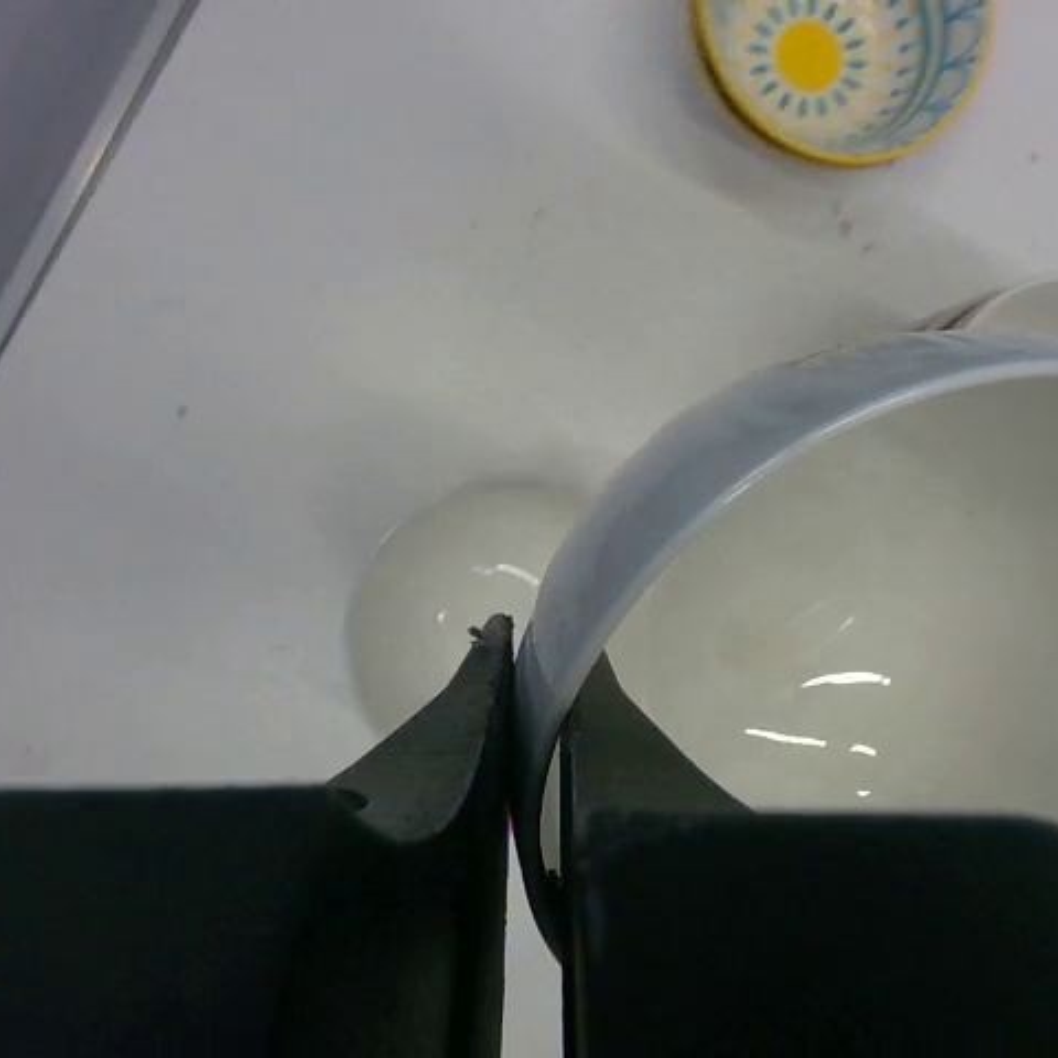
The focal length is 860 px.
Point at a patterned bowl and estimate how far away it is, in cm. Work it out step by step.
Pixel: (849, 82)
Edge pixels: (717, 82), (977, 82)
Size in the image = 977 - 717 = 260 px
True size ≈ 10.4 cm
Distance from the camera = focal length × true size / size in the image = 860 × 10.4 / 260 = 34.4 cm
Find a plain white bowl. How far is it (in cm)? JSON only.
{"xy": [922, 571], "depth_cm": 16.5}
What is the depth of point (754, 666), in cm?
17.1
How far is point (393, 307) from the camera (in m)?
0.388
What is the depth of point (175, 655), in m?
0.385
